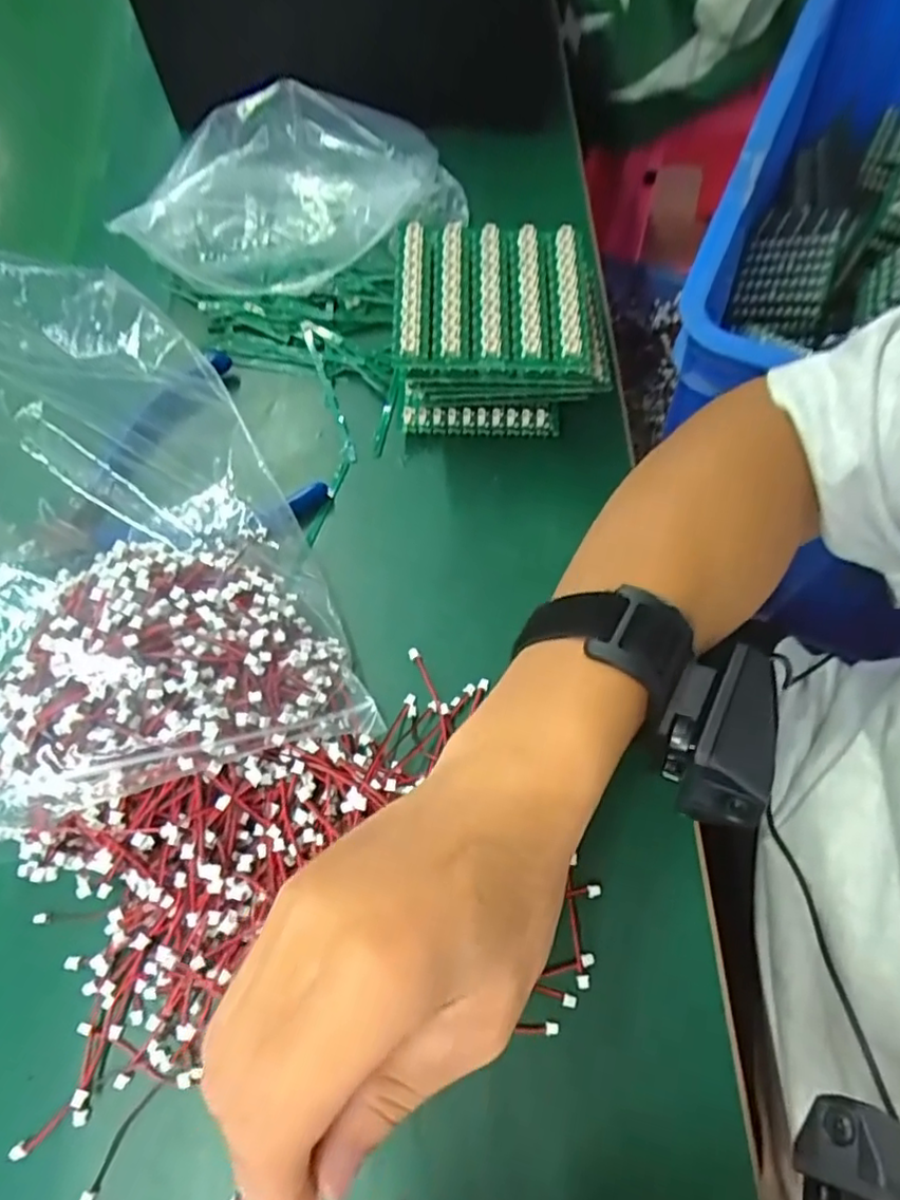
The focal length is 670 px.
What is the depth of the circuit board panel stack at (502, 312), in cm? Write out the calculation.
Edges: (393, 329), (605, 330)
Real size ≈ 10.5 cm
Size in the image = √((605 - 393)² + (330 - 329)²) = 212 px
Distance = focal length × real size / size in the image = 670 × 10.5 / 212 = 33.2 cm
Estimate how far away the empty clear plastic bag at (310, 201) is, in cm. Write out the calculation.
Edges: (150, 255), (420, 129)
Real size ≈ 16.0 cm
Size in the image = √((420 - 150)² + (255 - 129)²) = 298 px
Distance = focal length × real size / size in the image = 670 × 16.0 / 298 = 36.0 cm
